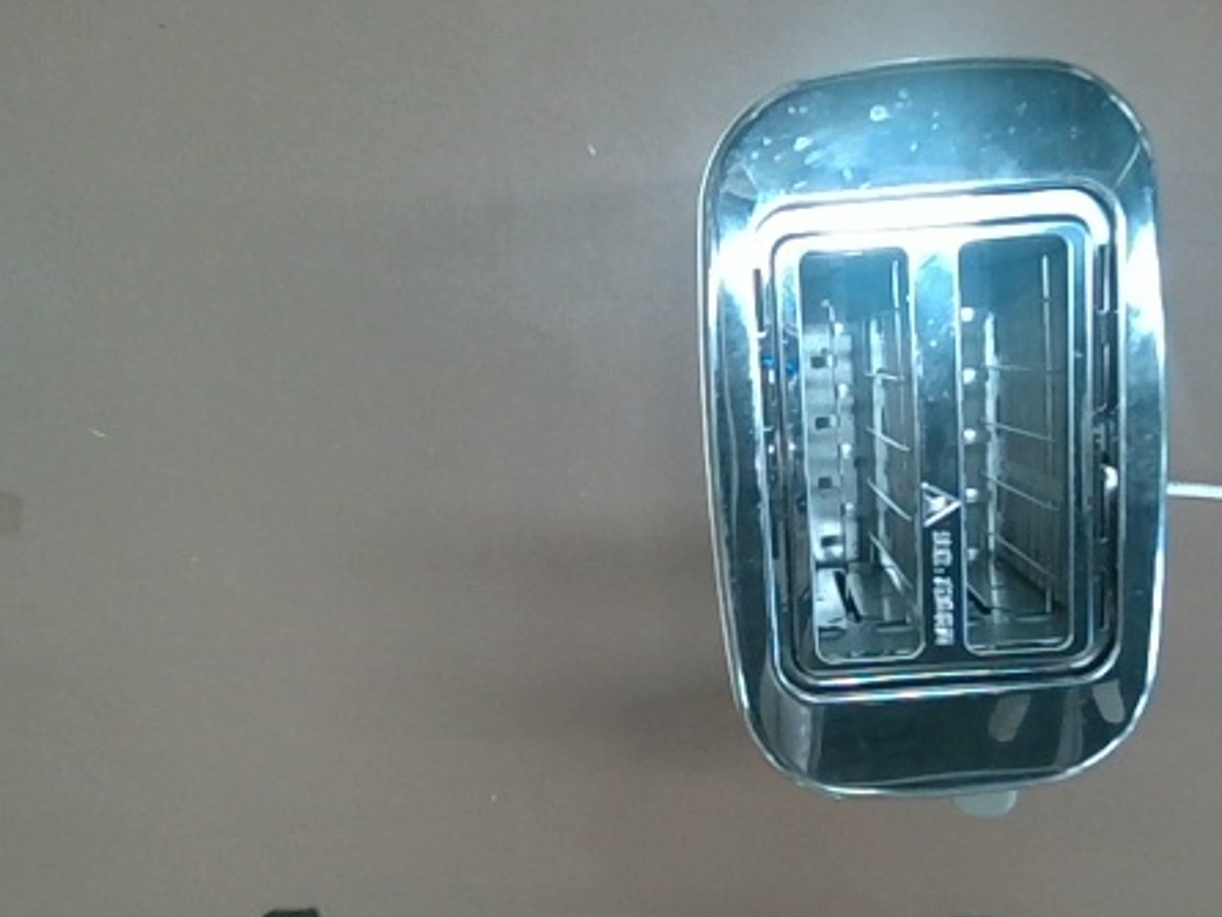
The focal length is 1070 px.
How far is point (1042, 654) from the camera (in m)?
0.372
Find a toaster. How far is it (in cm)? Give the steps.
Location: (935, 415)
Endpoints: (920, 64), (952, 791)
Apparent size = sqrt((952 - 920)**2 + (791 - 64)**2) = 728 px
Physical size ~ 24.4 cm
Depth = focal length * physical size / apparent size = 1070 * 24.4 / 728 = 35.9 cm
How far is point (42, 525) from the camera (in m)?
0.552
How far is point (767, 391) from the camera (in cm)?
35.4
